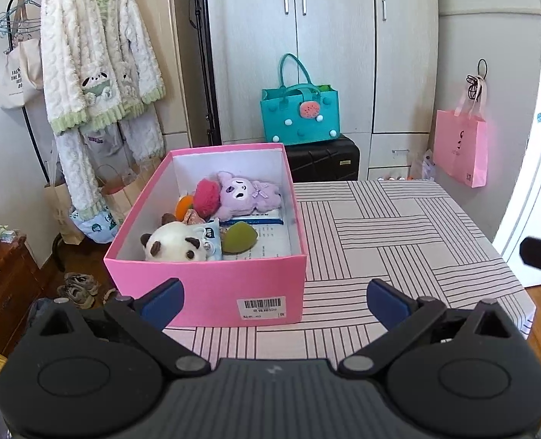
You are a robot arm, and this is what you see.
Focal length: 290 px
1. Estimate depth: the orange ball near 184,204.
46.1 centimeters.
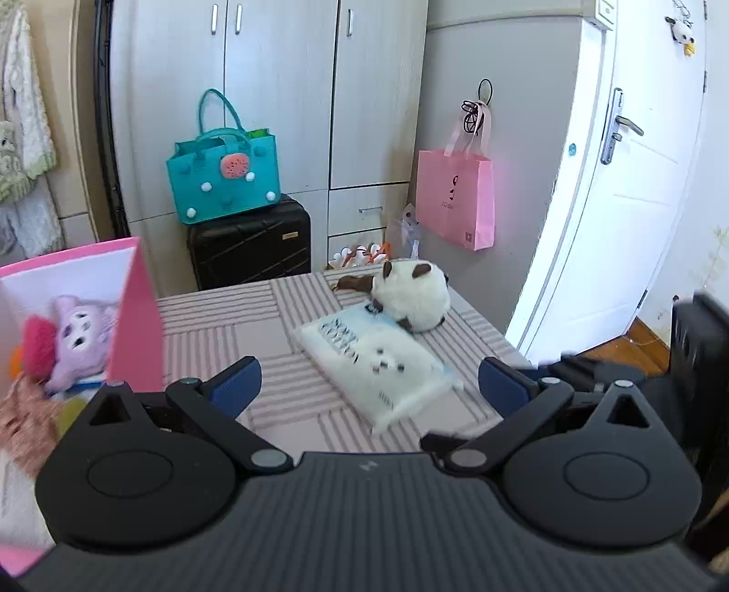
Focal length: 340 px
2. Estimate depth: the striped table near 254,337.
33.4 centimeters.
